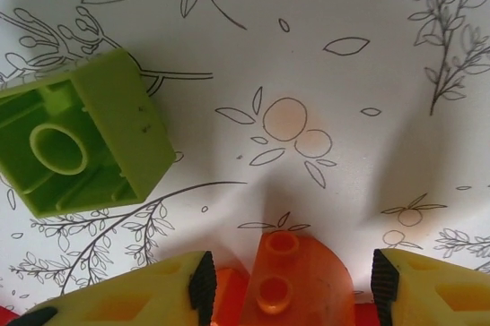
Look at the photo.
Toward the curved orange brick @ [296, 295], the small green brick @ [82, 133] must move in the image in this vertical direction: down.
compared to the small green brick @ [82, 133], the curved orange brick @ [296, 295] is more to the right in this shot.
